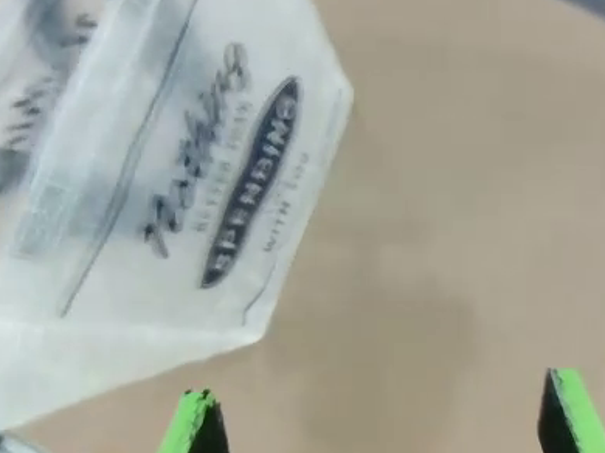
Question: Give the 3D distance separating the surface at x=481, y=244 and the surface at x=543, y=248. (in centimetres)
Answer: Roughly 5.6 centimetres.

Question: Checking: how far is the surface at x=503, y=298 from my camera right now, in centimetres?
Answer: Roughly 45.7 centimetres.

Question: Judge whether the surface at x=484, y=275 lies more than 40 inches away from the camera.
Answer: No.

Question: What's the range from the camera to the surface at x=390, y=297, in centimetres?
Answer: Roughly 47.0 centimetres.

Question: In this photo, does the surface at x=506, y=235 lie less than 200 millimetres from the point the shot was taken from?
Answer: No.

